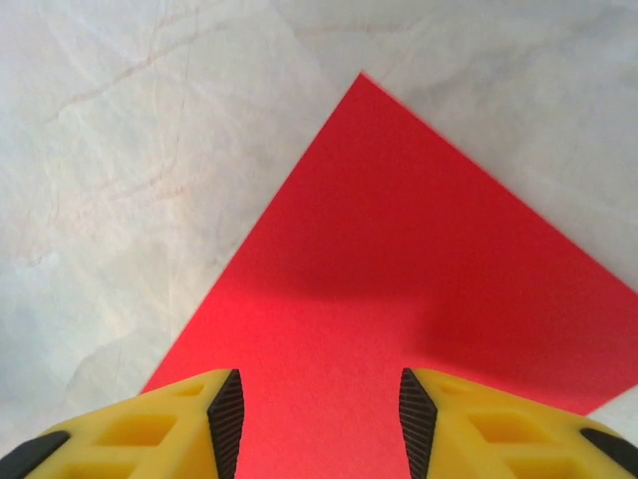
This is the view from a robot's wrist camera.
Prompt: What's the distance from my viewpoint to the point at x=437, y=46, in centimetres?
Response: 8.6 cm

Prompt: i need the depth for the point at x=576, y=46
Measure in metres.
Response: 0.078 m

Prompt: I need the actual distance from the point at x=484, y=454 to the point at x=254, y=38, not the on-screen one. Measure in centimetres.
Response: 10.1 cm

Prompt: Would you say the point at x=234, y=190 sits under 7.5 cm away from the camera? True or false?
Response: false

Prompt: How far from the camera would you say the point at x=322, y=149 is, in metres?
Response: 0.101 m

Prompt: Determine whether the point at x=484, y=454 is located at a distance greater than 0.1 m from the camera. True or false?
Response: false

